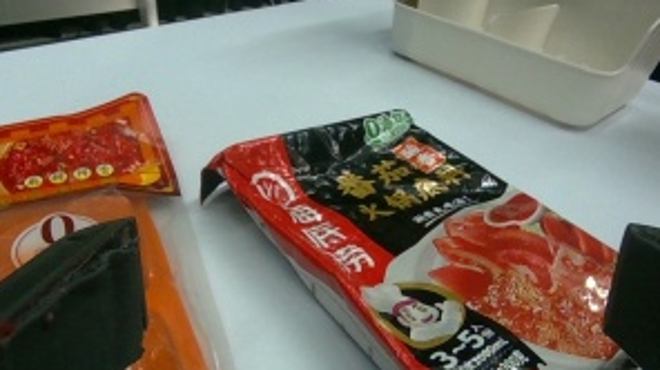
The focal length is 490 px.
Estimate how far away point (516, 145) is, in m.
0.36
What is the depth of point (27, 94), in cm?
34.3
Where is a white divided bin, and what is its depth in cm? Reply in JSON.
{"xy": [547, 34], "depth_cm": 49.0}
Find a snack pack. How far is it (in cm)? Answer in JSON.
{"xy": [460, 279], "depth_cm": 19.8}
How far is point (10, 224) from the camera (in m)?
0.21
